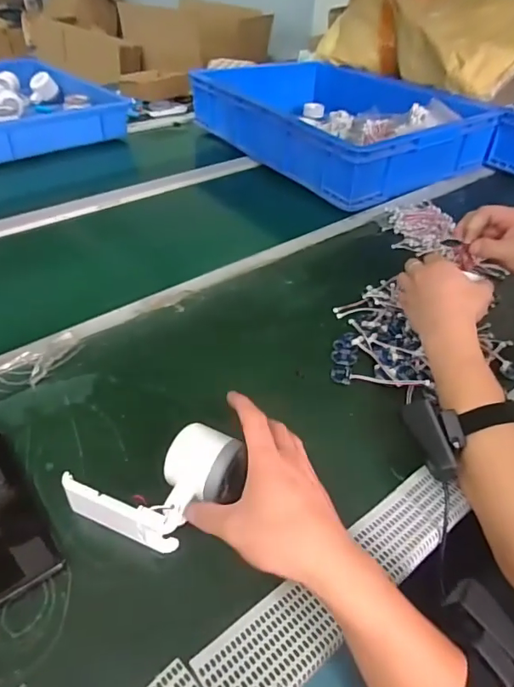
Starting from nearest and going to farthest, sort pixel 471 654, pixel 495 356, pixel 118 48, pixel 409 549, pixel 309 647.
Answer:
pixel 471 654, pixel 309 647, pixel 409 549, pixel 495 356, pixel 118 48

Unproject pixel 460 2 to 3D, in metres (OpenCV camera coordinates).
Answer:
(0.468, -0.783, 1.114)

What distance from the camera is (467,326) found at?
48.4 centimetres

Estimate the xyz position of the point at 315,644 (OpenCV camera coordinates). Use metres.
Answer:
(0.042, 0.214, 0.339)

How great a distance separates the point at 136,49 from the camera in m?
2.273

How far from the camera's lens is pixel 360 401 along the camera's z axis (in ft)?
1.725

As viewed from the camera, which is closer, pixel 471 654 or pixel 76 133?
pixel 471 654

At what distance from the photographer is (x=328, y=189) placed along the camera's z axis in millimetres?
901

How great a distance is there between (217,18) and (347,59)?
1.188m

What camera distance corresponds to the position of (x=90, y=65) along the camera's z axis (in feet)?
7.855

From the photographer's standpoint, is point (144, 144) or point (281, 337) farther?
point (144, 144)

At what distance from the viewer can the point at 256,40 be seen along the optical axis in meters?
2.186

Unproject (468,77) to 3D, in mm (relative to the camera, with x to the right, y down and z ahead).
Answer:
(450, -564, 1026)

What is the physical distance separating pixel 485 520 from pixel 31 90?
1398 millimetres

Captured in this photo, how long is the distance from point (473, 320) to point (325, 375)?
16.7cm

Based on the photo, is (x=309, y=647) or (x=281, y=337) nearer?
(x=309, y=647)

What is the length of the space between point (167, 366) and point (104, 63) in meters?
2.368

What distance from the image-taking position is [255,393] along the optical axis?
21.13 inches

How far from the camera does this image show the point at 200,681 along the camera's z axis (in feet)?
1.045

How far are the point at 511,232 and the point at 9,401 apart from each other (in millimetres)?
598

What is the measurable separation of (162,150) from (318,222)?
0.472 meters

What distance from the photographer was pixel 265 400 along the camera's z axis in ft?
1.742

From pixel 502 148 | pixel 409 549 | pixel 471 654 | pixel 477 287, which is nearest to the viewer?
pixel 471 654
